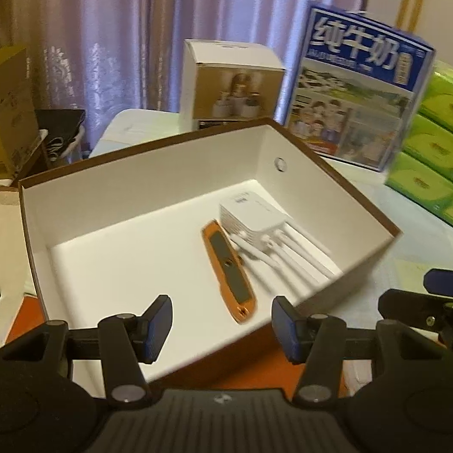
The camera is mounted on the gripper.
Suppose a robot drags the milk carton at 358,86 a little to the left. Relative to the image, is that toward the centre or away from the centre?
toward the centre
If something struck the milk carton at 358,86 on its right as seen in the photo, would the milk carton at 358,86 move toward the middle or the edge of the frame?
the middle
